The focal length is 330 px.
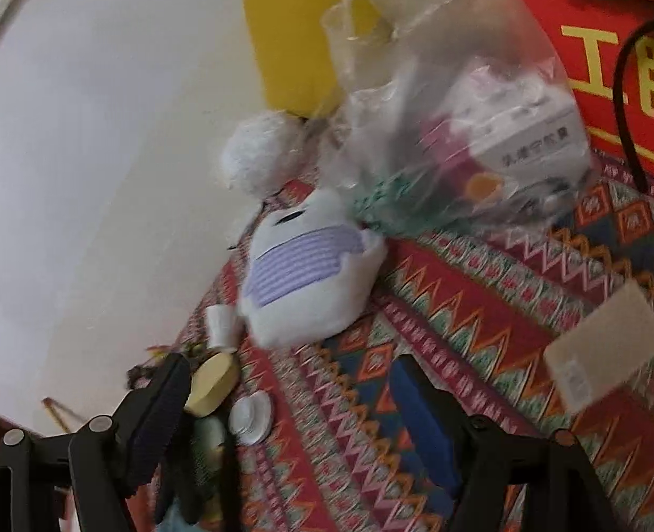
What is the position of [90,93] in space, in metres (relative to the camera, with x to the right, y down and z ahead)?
(-0.447, -0.344, 0.450)

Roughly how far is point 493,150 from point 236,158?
1.521ft

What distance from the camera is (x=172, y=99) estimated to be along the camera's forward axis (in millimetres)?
526

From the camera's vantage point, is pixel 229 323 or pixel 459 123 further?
pixel 229 323

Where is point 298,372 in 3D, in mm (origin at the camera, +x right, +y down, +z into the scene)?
(-29, 115, 341)

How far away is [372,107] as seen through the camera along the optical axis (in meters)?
0.225

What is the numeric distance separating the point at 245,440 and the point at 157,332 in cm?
46.9

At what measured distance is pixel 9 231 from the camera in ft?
1.525

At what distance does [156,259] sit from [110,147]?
258 millimetres

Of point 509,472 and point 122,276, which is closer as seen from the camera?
point 509,472

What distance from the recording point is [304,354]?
1.143ft

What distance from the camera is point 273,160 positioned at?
534 millimetres

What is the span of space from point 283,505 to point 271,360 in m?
0.178

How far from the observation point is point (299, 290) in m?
0.281

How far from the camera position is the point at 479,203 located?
0.775ft

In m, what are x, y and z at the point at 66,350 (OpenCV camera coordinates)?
(-0.646, 0.213, 0.611)

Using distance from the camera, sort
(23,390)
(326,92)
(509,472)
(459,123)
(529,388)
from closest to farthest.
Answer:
(509,472) < (529,388) < (459,123) < (326,92) < (23,390)

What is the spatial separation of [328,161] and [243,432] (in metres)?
0.311

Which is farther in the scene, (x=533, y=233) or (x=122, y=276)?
(x=122, y=276)

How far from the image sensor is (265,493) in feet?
0.905

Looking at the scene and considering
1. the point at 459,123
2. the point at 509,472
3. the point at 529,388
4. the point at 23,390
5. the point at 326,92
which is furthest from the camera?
the point at 23,390

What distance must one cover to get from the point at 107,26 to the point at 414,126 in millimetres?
631

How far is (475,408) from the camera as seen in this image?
0.192 m
